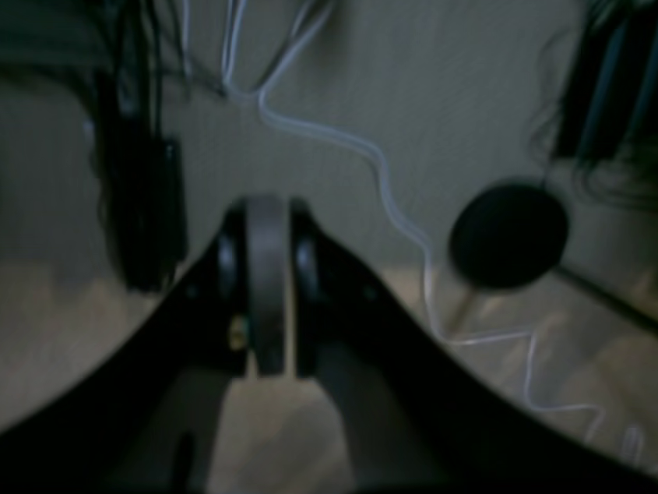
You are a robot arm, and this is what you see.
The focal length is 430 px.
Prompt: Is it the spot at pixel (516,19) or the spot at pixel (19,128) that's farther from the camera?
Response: The spot at pixel (516,19).

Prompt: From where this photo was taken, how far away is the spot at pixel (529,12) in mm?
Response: Roughly 314 mm.

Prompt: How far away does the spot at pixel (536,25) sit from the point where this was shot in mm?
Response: Roughly 319 mm.

